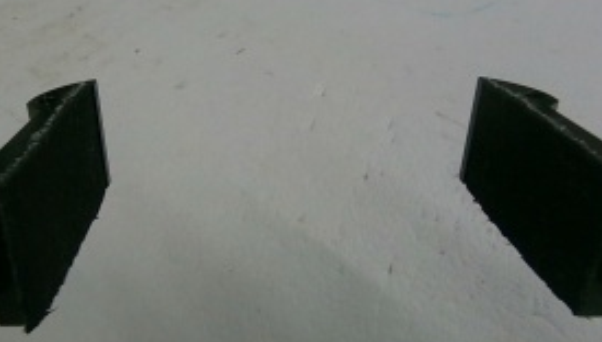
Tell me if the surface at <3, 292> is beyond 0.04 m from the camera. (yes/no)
yes
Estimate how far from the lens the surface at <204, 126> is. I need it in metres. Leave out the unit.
0.167
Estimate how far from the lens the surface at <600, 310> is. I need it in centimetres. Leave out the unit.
8.3
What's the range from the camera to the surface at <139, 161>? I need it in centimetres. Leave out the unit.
15.4
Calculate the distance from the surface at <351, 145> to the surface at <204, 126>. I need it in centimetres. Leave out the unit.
5.2
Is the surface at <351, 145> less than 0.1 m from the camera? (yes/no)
no
